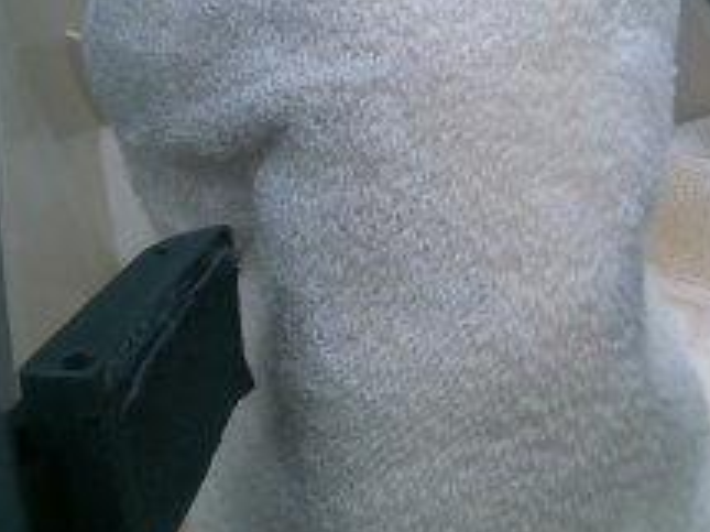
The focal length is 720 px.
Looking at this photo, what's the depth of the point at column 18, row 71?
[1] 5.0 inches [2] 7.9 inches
[2] 7.9 inches

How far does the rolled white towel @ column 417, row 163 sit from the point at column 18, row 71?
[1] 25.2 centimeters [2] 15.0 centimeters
[2] 15.0 centimeters

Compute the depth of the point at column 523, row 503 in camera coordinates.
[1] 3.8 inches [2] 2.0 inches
[1] 3.8 inches

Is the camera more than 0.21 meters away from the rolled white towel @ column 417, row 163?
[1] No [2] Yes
[1] No

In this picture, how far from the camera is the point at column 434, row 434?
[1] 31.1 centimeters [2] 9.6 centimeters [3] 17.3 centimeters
[2] 9.6 centimeters

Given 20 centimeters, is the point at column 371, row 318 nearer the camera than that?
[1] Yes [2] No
[1] Yes

